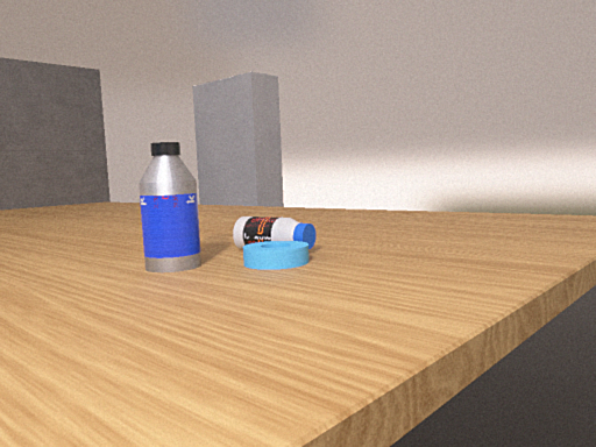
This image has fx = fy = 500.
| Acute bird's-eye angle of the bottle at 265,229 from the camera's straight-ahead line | 57° |
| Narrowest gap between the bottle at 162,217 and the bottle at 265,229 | 6.7 centimeters |
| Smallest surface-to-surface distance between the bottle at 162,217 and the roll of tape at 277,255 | 4.6 centimeters |
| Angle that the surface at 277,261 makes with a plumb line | 0° |
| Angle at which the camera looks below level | 6° |
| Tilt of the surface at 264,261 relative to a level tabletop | 90° |
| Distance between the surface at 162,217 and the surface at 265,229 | 13.1 centimeters |
